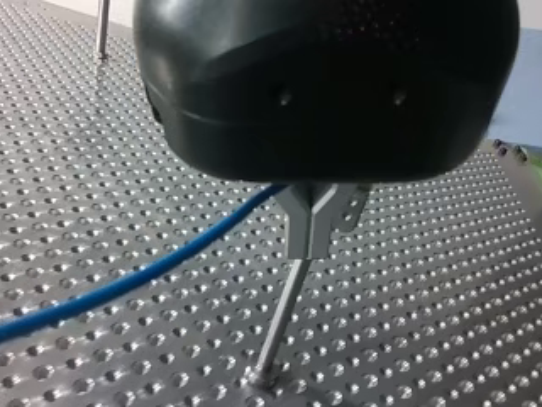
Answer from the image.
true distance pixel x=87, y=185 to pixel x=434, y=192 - 344 mm
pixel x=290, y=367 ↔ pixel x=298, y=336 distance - 25 mm
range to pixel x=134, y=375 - 252 mm
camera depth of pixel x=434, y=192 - 538 mm
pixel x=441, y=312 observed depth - 361 mm
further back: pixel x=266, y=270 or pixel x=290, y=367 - pixel x=266, y=270
